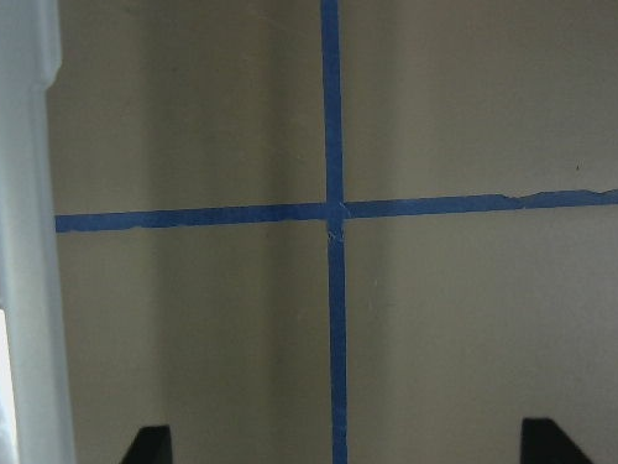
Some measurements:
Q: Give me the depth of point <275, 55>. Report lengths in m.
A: 0.320 meters
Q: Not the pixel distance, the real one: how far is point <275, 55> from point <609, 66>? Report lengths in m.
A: 0.198 meters
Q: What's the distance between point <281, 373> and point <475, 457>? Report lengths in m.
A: 0.145 meters
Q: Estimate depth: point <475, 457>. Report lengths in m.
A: 0.385 meters
